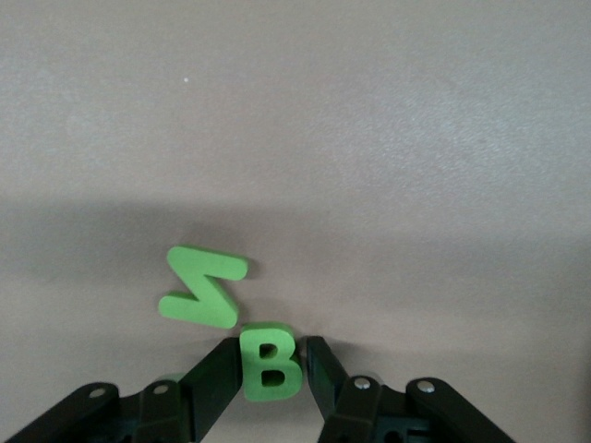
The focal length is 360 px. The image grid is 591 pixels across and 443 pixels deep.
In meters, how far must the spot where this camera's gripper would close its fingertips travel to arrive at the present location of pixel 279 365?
0.02

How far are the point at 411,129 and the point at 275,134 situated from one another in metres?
0.06

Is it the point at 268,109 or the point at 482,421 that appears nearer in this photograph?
the point at 482,421

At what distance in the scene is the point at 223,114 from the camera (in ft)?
0.47

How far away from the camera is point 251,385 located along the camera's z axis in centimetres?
14.4

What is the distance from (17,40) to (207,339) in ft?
0.47

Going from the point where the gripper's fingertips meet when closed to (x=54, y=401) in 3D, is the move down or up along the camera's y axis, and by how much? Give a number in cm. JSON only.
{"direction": "down", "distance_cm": 1.9}

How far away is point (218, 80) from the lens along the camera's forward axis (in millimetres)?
143

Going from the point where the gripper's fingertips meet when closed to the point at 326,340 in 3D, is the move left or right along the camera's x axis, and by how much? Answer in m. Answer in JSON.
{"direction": "right", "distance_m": 0.023}

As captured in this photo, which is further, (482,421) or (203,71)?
(203,71)

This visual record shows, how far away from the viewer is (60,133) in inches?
5.68

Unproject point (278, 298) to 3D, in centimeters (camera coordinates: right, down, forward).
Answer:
(-0.8, 3.2, 15.2)

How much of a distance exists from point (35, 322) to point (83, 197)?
0.192ft

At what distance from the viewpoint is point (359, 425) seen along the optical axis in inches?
3.50

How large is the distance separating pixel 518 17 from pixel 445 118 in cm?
5.0

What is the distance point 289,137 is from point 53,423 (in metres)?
0.12

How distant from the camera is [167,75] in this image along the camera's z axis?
0.469 ft

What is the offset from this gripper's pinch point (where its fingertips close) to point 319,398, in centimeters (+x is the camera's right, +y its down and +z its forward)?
(1.9, 0.5, -3.2)

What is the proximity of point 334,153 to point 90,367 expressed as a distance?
139mm

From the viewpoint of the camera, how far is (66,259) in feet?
0.49

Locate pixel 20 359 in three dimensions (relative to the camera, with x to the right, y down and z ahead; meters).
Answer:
(-0.120, 0.059, 0.153)

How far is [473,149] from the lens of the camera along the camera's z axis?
0.15 metres

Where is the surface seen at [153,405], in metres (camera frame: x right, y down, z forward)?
(-0.040, 0.051, 0.100)

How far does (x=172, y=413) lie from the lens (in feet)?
0.31

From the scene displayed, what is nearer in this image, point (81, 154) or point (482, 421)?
point (482, 421)
